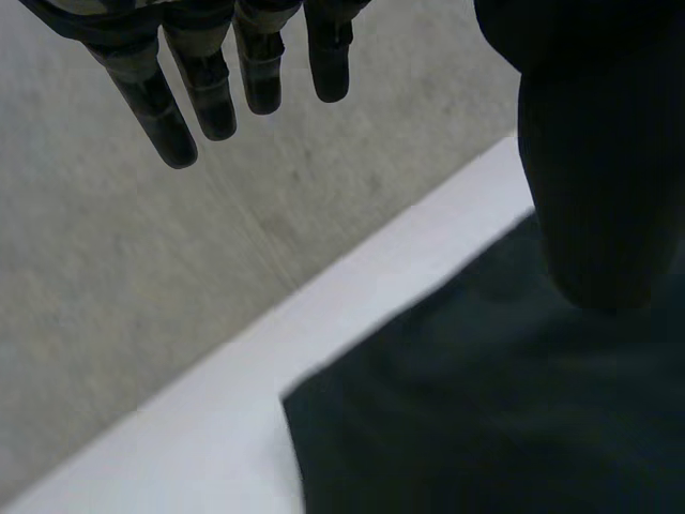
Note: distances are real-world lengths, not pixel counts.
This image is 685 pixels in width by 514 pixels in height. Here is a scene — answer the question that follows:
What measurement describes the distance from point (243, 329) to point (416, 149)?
42.0 cm

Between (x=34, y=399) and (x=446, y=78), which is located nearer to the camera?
(x=34, y=399)

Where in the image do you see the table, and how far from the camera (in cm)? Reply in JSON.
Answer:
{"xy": [246, 375], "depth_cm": 49.9}

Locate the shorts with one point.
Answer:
[459, 427]

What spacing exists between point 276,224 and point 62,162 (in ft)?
0.938

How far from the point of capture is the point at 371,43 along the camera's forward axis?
26.88 inches

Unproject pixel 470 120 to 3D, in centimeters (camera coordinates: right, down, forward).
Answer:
(23.5, -26.0, 77.7)

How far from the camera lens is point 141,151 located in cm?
55.9

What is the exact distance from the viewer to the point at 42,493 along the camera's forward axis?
50.9 cm

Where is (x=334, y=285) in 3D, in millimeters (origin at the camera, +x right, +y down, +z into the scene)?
(-13, 35, 596)

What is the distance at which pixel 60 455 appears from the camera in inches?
21.46

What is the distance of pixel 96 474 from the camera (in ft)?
1.555

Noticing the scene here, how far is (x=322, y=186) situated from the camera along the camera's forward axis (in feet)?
2.192

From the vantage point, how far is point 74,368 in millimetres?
545

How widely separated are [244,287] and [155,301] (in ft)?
0.405

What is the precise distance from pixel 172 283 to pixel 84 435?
23.0cm

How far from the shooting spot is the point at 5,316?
511 mm

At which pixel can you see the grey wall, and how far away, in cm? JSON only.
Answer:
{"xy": [107, 299], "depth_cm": 55.5}

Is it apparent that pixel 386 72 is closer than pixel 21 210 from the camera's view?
No
